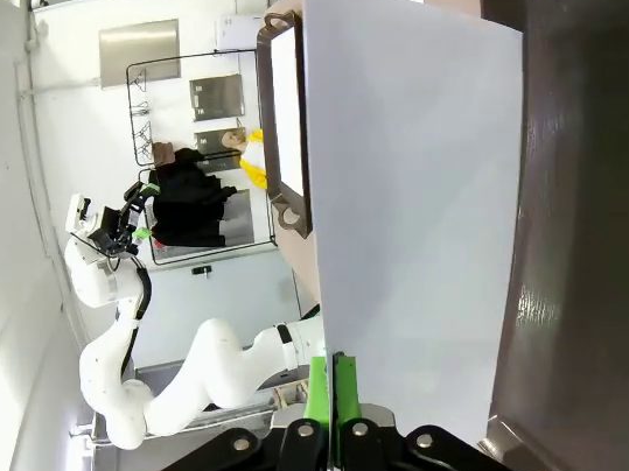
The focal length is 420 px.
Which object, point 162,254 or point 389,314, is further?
point 162,254

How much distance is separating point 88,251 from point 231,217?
3.93 m

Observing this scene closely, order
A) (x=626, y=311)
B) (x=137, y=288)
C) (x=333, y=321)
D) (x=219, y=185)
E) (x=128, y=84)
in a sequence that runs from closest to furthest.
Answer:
(x=333, y=321) < (x=626, y=311) < (x=137, y=288) < (x=128, y=84) < (x=219, y=185)

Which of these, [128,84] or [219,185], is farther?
[219,185]

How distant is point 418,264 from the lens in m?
0.17

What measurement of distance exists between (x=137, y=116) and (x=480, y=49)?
169.09 inches

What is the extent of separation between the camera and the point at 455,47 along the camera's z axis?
160mm

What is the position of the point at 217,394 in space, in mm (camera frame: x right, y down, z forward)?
(-227, 365, 907)

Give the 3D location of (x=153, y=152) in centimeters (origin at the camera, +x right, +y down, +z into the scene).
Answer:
(-163.4, -85.6, 401.3)

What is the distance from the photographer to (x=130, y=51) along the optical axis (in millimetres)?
3639

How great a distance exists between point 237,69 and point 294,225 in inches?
147.95

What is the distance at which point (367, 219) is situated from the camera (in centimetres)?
15.0

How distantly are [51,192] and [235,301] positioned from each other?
8.075 feet

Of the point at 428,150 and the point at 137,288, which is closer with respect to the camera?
the point at 428,150

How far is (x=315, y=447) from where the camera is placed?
0.311ft

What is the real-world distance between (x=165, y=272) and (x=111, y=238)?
4.03 m

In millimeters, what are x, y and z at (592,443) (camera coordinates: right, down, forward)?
(189, 140, 217)

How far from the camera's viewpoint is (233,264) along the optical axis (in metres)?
4.78

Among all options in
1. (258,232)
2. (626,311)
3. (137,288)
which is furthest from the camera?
(258,232)

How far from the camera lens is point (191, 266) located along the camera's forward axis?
4.64 m

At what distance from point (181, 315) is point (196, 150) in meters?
1.93

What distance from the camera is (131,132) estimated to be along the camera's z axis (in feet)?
12.80

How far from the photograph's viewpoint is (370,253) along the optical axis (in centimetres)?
15.4
